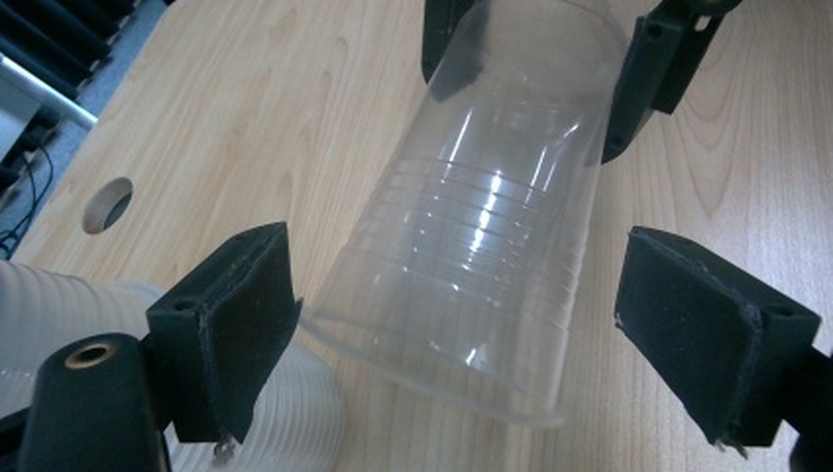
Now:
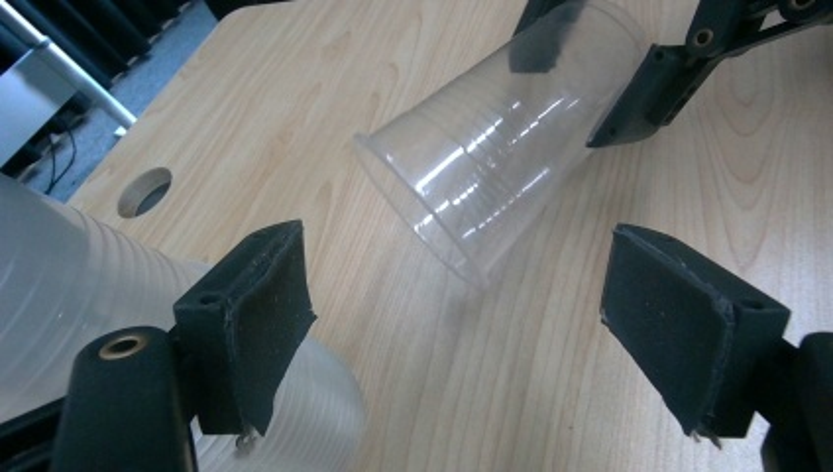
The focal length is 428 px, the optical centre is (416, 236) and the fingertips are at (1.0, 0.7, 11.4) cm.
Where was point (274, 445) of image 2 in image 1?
[253, 449]
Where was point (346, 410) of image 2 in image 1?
[325, 404]
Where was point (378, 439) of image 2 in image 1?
[359, 429]
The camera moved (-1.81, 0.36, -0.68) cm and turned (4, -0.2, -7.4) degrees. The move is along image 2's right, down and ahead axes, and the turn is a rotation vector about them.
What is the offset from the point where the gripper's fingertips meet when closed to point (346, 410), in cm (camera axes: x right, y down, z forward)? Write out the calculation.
Same point in image 1: (325, 404)
Lens distortion: small
Corrected for the turn = (325, 404) rotated by (-4, 0.2, 7.4) degrees = (300, 426)
Disparity in x = 300 − 346 = -46 px
Pixels from centre = 300 − 416 = -116 px
Depth = (focal length × move right − pixels from centre × move ahead) / disparity = (428 × (-1.81) − (-116) × (-0.68)) / (-46) = (-774.68 − 78.88) / (-46) = -853.56 / (-46) = 18.6 cm
Right of the camera = (x − centre x) × depth / focal length = (346 − 416) × 18.6 / 428 = -3.0 cm
Down from the camera = (y − centre y) × depth / focal length = (410 − 236) × 18.6 / 428 = 7.6 cm
From the fingertips = (right, down, depth) − fingertips = (-3.0, 7.6, 18.6) − (1.0, 0.7, 11.4) = (-4.0, 6.9, 7.2) cm
Between the fingers? no
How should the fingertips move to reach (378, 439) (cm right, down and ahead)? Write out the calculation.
Same point in image 1: (359, 429)
Lens distortion: small
Corrected for the turn = (359, 429) rotated by (-4, 0.2, 7.4) degrees = (331, 457)
Disparity in x = 331 − 378 = -47 px
Pixels from centre = 331 − 416 = -85 px
Depth = (focal length × move right − pixels from centre × move ahead) / disparity = (428 × (-1.81) − (-85) × (-0.68)) / (-47) = (-774.68 − 57.8) / (-47) = -832.48 / (-47) = 17.7 cm
Right of the camera = (x − centre x) × depth / focal length = (378 − 416) × 17.7 / 428 = -1.6 cm
Down from the camera = (y − centre y) × depth / focal length = (439 − 236) × 17.7 / 428 = 8.4 cm
From the fingertips = (right, down, depth) − fingertips = (-1.6, 8.4, 17.7) − (1.0, 0.7, 11.4) = (-2.6, 7.7, 6.3) cm
Between the fingers? no
